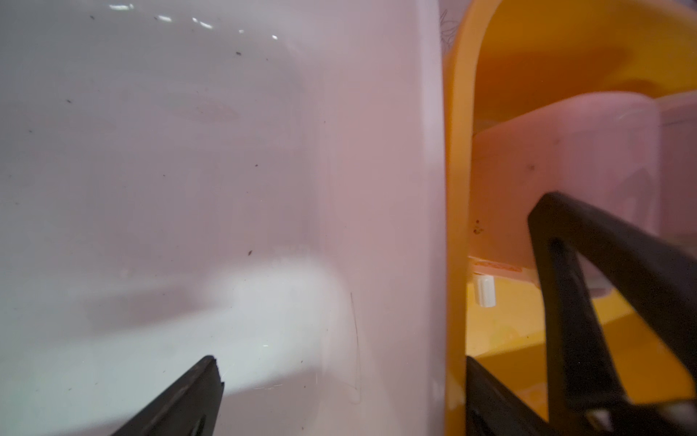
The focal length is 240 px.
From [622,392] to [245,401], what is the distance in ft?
0.495

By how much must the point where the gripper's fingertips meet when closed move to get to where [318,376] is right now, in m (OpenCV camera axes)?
(-0.012, 0.029, 0.043)

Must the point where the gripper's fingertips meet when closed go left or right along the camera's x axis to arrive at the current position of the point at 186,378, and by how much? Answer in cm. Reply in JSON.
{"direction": "left", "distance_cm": 5.0}

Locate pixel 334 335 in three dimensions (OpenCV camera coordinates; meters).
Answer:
(-0.003, 0.059, 0.139)

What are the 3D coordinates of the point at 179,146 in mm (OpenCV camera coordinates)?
(-73, -34, 111)

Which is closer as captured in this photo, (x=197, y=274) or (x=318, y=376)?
(x=197, y=274)

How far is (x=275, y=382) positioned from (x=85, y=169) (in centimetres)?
12.7

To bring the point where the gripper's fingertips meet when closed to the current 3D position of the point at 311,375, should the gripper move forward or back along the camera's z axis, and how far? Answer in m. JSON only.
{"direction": "forward", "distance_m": 0.041}

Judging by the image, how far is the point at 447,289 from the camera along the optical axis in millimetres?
79

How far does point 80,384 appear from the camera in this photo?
10.5 centimetres

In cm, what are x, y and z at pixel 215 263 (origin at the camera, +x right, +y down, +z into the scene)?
(-6.0, 1.7, 11.8)

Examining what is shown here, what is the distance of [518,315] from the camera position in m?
0.185

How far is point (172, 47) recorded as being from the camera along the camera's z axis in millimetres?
108

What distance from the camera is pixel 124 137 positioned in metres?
0.105

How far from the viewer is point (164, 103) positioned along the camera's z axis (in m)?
0.108

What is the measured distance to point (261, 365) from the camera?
0.128 meters

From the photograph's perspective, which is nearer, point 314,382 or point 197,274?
point 197,274

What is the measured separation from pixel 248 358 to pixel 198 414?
0.045 m

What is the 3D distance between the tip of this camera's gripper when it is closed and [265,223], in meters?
0.070

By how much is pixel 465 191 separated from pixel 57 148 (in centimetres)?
15.7

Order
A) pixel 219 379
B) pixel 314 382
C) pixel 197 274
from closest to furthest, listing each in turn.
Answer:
pixel 219 379 < pixel 197 274 < pixel 314 382

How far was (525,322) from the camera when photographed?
188 millimetres

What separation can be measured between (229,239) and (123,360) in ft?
0.219

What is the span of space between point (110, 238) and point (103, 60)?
0.229 feet

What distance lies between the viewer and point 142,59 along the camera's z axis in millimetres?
105

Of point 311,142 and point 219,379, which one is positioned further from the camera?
point 311,142

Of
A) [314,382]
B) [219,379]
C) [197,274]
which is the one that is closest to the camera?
[219,379]
